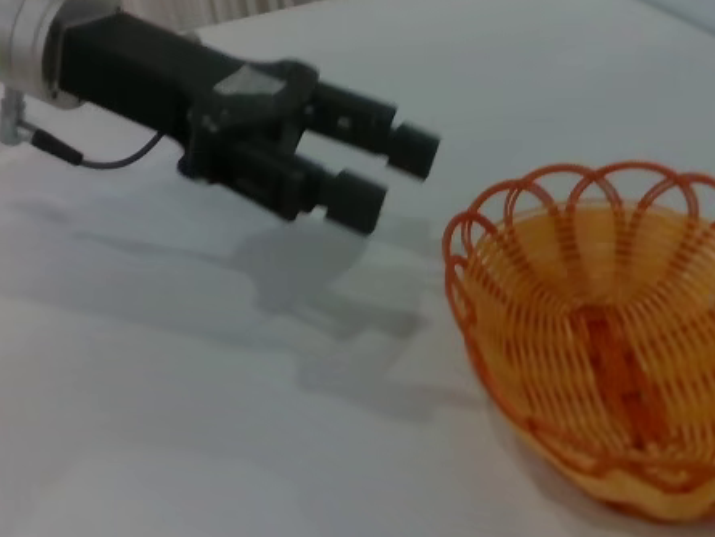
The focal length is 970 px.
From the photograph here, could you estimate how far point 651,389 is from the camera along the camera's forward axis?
14.38 inches

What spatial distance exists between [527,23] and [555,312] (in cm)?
35.0

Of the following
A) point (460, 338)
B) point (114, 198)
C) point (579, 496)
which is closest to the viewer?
point (579, 496)

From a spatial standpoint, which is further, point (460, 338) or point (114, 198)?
point (114, 198)

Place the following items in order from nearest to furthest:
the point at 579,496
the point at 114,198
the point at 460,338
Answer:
the point at 579,496, the point at 460,338, the point at 114,198

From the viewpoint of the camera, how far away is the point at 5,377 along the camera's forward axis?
0.415 meters

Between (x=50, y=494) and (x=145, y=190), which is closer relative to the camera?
(x=50, y=494)

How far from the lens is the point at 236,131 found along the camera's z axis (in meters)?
0.346

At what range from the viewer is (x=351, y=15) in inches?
29.35

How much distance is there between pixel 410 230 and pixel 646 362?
0.477 ft

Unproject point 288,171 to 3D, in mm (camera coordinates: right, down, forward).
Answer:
(-24, -34, 342)

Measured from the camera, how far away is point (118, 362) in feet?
1.365

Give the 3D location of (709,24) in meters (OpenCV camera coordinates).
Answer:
(0.234, -0.162, 0.651)

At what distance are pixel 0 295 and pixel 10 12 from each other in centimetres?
15.4

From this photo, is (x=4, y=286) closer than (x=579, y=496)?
No

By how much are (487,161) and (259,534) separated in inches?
10.71

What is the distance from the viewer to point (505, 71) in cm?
63.3

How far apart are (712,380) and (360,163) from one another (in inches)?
9.74

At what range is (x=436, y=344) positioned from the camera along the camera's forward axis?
0.406m

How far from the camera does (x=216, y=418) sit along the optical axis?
38.1 centimetres

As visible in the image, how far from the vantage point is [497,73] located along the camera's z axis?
631 millimetres

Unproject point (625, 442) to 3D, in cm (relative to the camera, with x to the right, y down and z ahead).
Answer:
(9.4, 6.1, 34.3)

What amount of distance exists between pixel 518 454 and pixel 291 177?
0.421 ft
